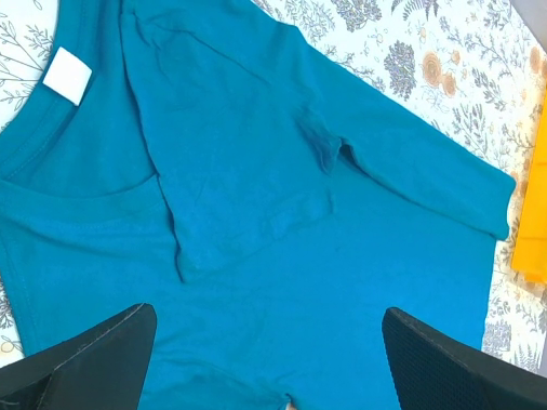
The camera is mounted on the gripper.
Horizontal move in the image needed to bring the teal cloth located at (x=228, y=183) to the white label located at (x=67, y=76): left.
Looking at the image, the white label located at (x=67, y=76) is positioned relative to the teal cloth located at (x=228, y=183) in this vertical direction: up.
